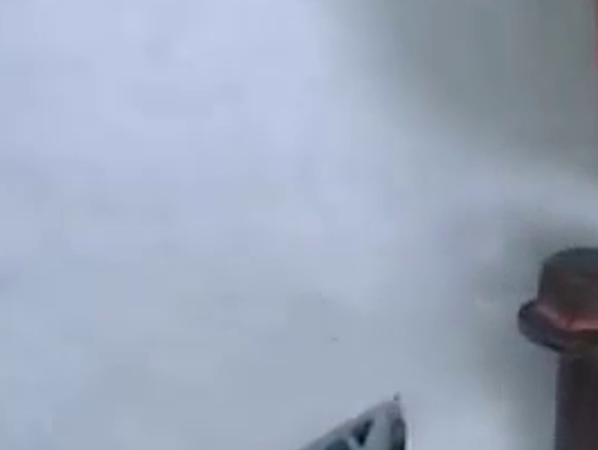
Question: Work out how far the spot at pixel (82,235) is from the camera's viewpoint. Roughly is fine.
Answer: The distance from the camera to the spot at pixel (82,235) comes out to 15 cm.

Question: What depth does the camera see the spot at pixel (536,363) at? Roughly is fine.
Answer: The distance from the camera to the spot at pixel (536,363) comes out to 14 cm.

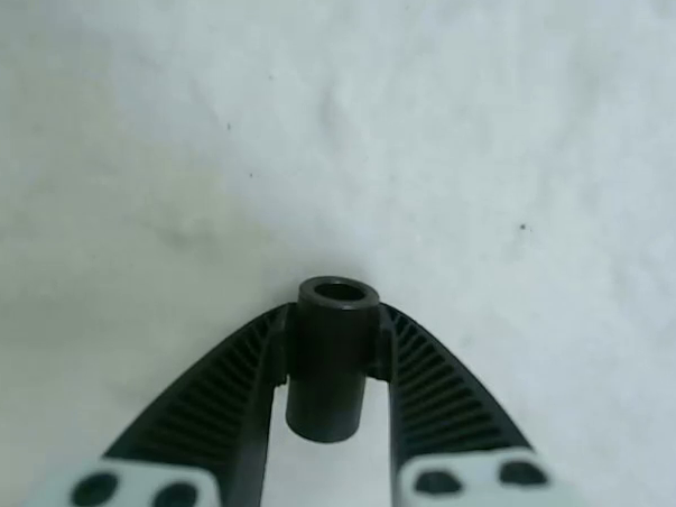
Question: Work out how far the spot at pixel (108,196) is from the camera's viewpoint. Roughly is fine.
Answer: The distance from the camera to the spot at pixel (108,196) comes out to 12 cm.

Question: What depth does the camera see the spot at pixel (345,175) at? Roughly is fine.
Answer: The distance from the camera to the spot at pixel (345,175) comes out to 12 cm.

